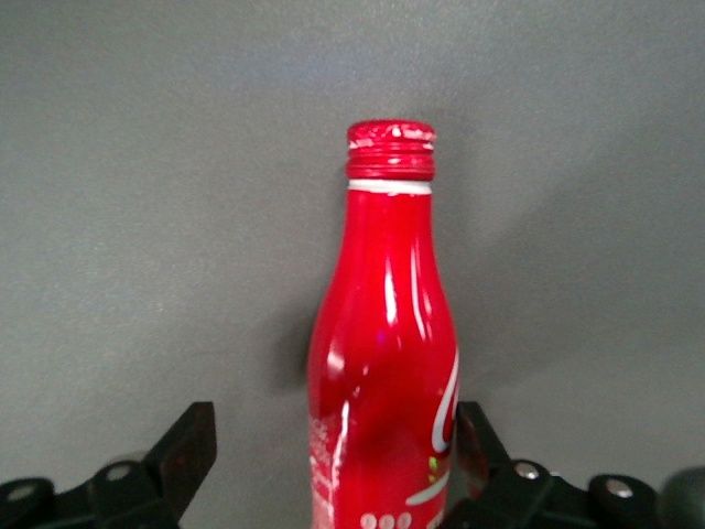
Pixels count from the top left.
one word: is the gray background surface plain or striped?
Plain
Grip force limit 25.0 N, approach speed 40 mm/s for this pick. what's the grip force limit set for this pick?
25.0 N
whether the spot at 57,317 is farther from the viewer than the bottle at 386,332
Return JSON.
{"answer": true}
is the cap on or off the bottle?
on
please estimate depth for the spot at 485,126
Report lengths in cm. Return JSON.
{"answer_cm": 15.8}
Can you tell how far the spot at 322,33 is from the camera, in cm? Return JSON.
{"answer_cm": 15.2}
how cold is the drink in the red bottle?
can't tell from a photo
